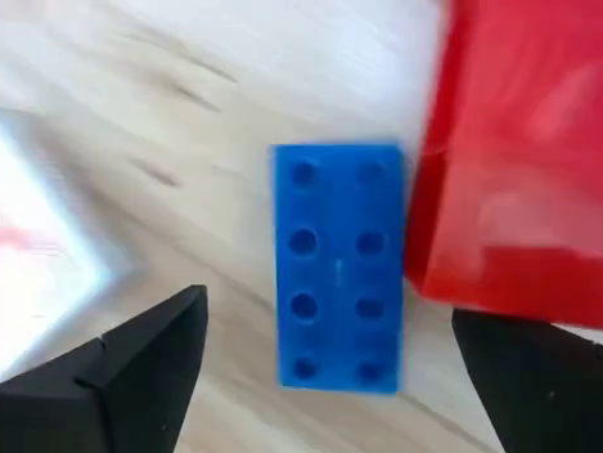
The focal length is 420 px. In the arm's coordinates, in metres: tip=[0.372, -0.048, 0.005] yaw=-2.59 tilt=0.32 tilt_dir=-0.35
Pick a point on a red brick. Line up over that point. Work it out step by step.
Red brick: pixel (550, 167)
Going straight down, the gripper lands at: (333, 304)
Offset right in the picture ≈ 0.043 m
Offset up in the picture ≈ 0.033 m
Picture right, in the arm's axes = (cos(yaw), sin(yaw)) = (cos(-2.59), sin(-2.59)) = (-0.852, -0.524)
Picture up, in the arm's axes = (-sin(yaw), cos(yaw)) = (0.524, -0.852)
Move = offset right · picture right + offset up · picture up = 0.043 · (-0.852, -0.524) + 0.033 · (0.524, -0.852) = (-0.019, -0.051) m
Goal = tip + move = (0.372, -0.048) + (-0.019, -0.051) = (0.353, -0.099) m
Length of the move = √((-0.019)² + (-0.051)²) = 0.054 m
Lined up already (within 0.02 m)? 0.054 ≥ 0.02, so no
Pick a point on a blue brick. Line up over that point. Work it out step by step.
Blue brick: pixel (340, 263)
Going straight down, the gripper lands at: (333, 304)
Offset right in the picture ≈ 0.002 m
Offset up in the picture ≈ 0.012 m
Picture right, in the arm's axes = (cos(yaw), sin(yaw)) = (cos(-2.59), sin(-2.59)) = (-0.852, -0.524)
Picture up, in the arm's axes = (-sin(yaw), cos(yaw)) = (0.524, -0.852)
Move = offset right · picture right + offset up · picture up = 0.002 · (-0.852, -0.524) + 0.012 · (0.524, -0.852) = (0.005, -0.011) m
Goal = tip + move = (0.372, -0.048) + (0.005, -0.011) = (0.377, -0.059) m
Length of the move = √(0.005² + (-0.011)²) = 0.012 m
Lined up already (within 0.02 m)? 0.012 < 0.02, so yes
